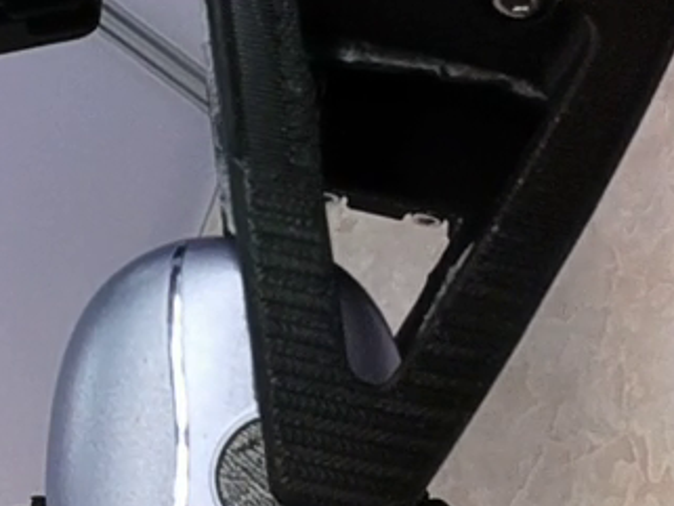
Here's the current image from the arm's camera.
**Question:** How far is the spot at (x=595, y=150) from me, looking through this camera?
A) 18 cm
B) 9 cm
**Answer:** B

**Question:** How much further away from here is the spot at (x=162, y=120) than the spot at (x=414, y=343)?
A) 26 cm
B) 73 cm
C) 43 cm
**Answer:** B

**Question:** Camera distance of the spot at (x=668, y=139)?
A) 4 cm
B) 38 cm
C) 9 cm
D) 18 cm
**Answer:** B

